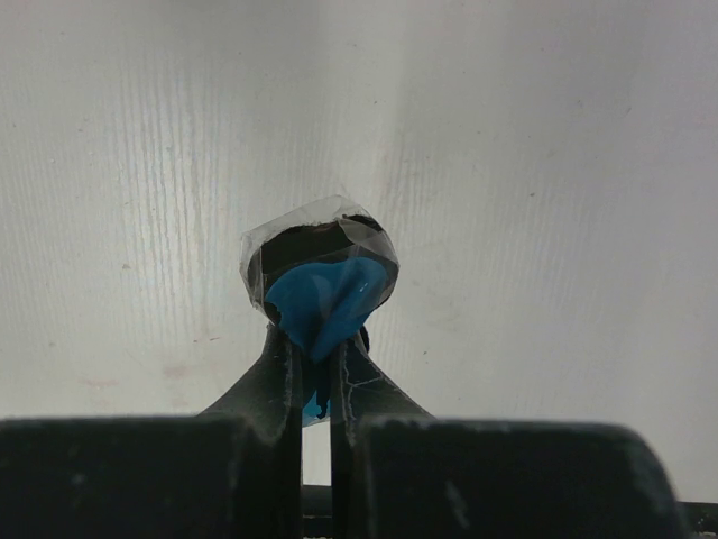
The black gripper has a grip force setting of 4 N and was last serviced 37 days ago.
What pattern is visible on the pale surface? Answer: Fine wood-grain lines
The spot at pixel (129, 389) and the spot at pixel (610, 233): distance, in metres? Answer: 0.299 meters
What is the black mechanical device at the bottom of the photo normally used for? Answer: It is used for grasping and holding objects.
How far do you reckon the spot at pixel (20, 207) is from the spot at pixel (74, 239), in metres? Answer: 0.032 meters
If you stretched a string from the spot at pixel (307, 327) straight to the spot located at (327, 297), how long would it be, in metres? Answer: 0.009 meters
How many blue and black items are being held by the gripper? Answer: One
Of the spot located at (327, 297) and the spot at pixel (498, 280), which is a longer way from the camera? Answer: The spot at pixel (498, 280)
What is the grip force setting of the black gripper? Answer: 4 N
